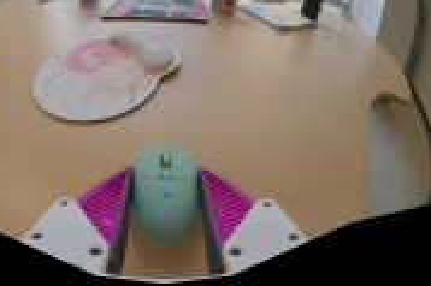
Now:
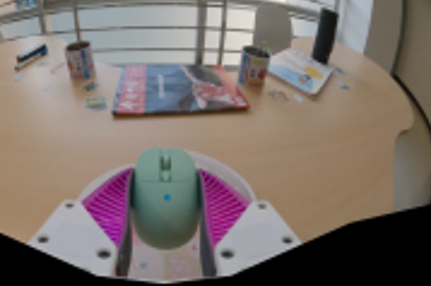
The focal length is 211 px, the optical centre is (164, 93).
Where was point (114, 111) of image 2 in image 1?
[102, 16]
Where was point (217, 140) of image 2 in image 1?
[171, 34]
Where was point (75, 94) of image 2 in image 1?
[81, 10]
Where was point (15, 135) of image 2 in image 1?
[28, 32]
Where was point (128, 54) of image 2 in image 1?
hidden
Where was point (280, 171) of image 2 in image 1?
[216, 57]
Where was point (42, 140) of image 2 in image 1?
[46, 32]
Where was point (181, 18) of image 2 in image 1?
out of view
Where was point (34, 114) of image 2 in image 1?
[46, 21]
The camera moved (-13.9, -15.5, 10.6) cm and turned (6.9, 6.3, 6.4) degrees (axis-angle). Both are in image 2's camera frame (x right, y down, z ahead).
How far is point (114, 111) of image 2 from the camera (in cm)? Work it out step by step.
Same point in image 1: (102, 16)
Lens distortion: too large to triangulate
Depth by eye ≈ 40.9 cm
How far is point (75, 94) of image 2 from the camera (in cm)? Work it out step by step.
Same point in image 1: (81, 10)
Lens distortion: too large to triangulate
Depth by eye ≈ 46.8 cm
